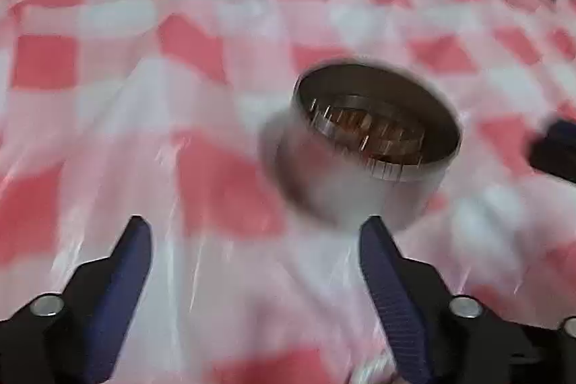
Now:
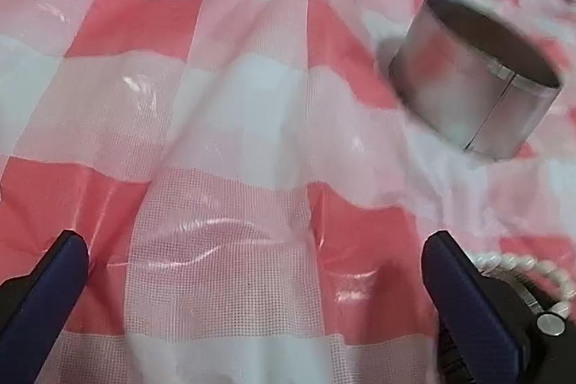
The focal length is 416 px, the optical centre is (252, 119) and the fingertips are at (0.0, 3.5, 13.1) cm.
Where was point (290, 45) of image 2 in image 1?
[165, 207]
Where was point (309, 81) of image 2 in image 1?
[190, 256]
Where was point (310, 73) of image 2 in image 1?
[190, 243]
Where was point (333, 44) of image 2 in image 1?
[209, 185]
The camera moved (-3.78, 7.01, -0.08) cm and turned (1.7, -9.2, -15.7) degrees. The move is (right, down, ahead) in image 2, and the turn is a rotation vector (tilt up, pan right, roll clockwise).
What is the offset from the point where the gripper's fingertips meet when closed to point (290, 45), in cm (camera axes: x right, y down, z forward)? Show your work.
In image 1: (165, 207)
Lens distortion: small
Without the rotation = (165, 207) rotated by (-1.7, 9.2, 15.7) degrees = (210, 200)
Shift in y = 200 - 45 = 155 px
Pixels from centre = 200 - 119 = 81 px
Depth = (focal length · move down - pixels from centre · move ahead) / shift = (416 · 7.01 - 81 · (-0.08)) / 155 = (2916.16 - (-6.48)) / 155 = 2922.64 / 155 = 18.9 cm
Right of the camera = (x - centre x) · depth / focal length = (290 - 252) · 18.9 / 416 = 1.7 cm
Down from the camera = (y - centre y) · depth / focal length = (45 - 119) · 18.9 / 416 = -3.4 cm
Offset = (right, down, depth) - fingertips = (1.7, -3.4, 18.9) - (0.0, 3.5, 13.1) = (1.7, -6.9, 5.8) cm
Would closing now pinch that exact spot? no
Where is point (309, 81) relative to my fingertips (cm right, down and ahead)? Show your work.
In image 1: (190, 256)
Lens distortion: small
Without the rotation = (190, 256) rotated by (-1.7, 9.2, 15.7) degrees = (220, 254)
Shift in y = 254 - 81 = 173 px
Pixels from centre = 254 - 119 = 135 px
Depth = (focal length · move down - pixels from centre · move ahead) / shift = (416 · 7.01 - 135 · (-0.08)) / 173 = (2916.16 - (-10.8)) / 173 = 2926.96 / 173 = 16.9 cm
Right of the camera = (x - centre x) · depth / focal length = (309 - 252) · 16.9 / 416 = 2.3 cm
Down from the camera = (y - centre y) · depth / focal length = (81 - 119) · 16.9 / 416 = -1.5 cm
Offset = (right, down, depth) - fingertips = (2.3, -1.5, 16.9) - (0.0, 3.5, 13.1) = (2.3, -5.0, 3.8) cm
Would closing now pinch that exact spot? no
